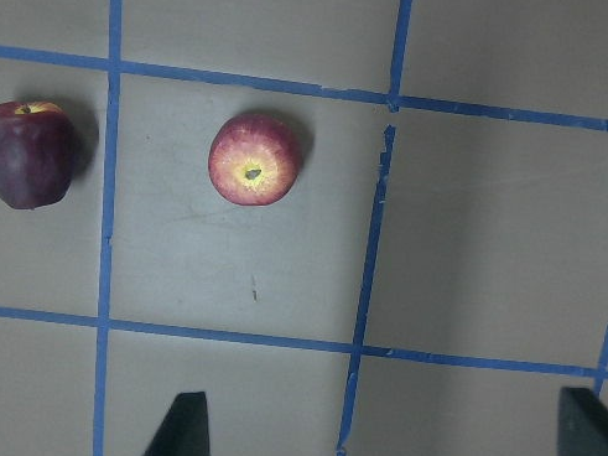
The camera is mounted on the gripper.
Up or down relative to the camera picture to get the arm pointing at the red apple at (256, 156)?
Up.
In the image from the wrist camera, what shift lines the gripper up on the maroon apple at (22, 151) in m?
Left: 0.253 m, up: 0.059 m.
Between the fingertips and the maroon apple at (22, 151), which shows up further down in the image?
The fingertips.
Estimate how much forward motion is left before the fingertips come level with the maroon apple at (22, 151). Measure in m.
~0.284 m.
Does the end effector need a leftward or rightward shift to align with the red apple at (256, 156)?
Left.
